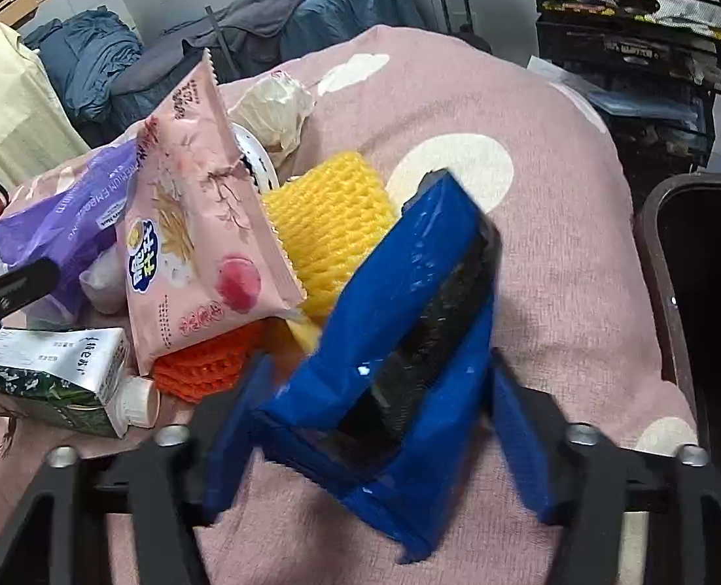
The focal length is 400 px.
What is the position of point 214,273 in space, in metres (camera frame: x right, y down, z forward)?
(-0.051, -0.006, 0.133)

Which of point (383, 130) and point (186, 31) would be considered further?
point (186, 31)

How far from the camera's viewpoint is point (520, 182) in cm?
17.7

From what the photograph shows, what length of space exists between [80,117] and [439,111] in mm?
1937

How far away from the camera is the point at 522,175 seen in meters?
0.180

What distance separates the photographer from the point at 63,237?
174 mm

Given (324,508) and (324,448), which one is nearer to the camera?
(324,448)

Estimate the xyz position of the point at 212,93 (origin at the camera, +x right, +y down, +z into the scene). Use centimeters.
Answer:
(-5.6, -7.3, 13.0)

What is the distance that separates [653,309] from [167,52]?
1.527m

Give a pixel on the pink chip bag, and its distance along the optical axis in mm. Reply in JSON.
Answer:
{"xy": [200, 227], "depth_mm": 133}

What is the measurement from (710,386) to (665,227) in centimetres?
27.7

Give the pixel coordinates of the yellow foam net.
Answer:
[331,221]

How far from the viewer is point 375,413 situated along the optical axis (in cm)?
9.0

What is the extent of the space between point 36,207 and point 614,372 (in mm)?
320

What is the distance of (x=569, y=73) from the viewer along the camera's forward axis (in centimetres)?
57.3

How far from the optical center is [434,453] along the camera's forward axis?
9.6 centimetres

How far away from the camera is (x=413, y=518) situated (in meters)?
0.094

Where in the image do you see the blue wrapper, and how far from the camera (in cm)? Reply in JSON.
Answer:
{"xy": [409, 358], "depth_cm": 9.4}

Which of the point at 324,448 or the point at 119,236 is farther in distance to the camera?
the point at 119,236

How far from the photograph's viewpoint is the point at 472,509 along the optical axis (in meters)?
0.098
